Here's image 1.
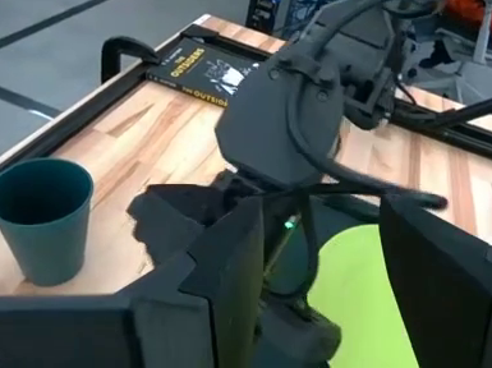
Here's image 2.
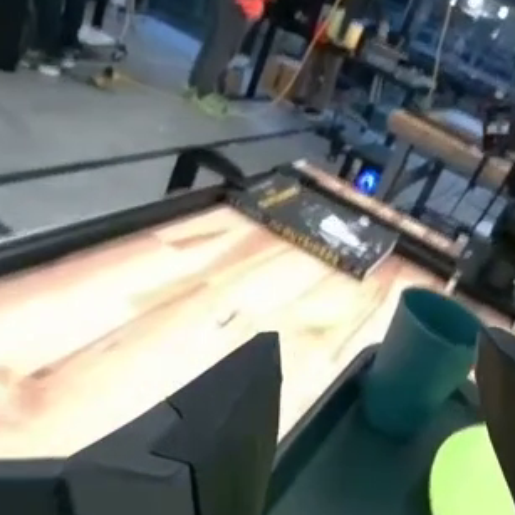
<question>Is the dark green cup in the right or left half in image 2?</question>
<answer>right</answer>
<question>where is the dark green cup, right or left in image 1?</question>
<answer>left</answer>
